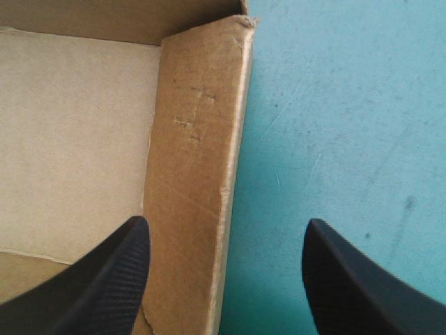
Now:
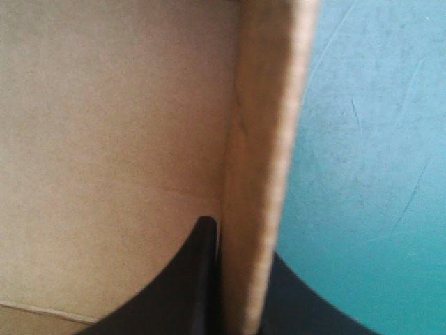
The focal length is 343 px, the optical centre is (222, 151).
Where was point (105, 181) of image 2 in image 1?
[110, 205]
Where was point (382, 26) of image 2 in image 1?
[295, 130]
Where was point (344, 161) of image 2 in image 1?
[268, 213]
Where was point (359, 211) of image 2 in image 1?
[277, 250]
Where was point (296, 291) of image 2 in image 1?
on the gripper
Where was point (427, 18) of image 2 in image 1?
[323, 129]
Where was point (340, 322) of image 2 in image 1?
on the gripper
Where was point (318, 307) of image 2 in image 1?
on the gripper
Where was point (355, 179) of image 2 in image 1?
[275, 226]
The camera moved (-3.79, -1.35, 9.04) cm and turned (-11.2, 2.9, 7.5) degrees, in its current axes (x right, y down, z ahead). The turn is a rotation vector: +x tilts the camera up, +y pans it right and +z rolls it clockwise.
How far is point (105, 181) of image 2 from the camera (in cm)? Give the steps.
Match in image 1: (110, 205)
Lens distortion: small
With the camera's turn undone = (110, 205) rotated by (11.2, -2.9, -7.5) degrees = (96, 153)
Parallax in y = 153 − 181 = -28 px
Pixels from centre = 153 − 151 = 2 px
Depth = (focal length × move down − pixels from centre × move ahead) / parallax = (343 × (-1.35) − 2 × 9.04) / (-28) = (-463.05 − 18.08) / (-28) = -481.13 / (-28) = 17.2 cm
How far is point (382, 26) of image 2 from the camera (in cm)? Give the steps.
Match in image 1: (295, 130)
Lens distortion: small
With the camera's turn undone = (295, 130) rotated by (11.2, -2.9, -7.5) degrees = (271, 53)
Parallax in x = 271 − 382 = -111 px
Pixels from centre = 271 − 222 = 49 px
Depth = (focal length × move right − pixels from centre × move ahead) / parallax = (343 × (-3.79) − 49 × 9.04) / (-111) = (-1299.97 − 442.96) / (-111) = -1742.93 / (-111) = 15.7 cm
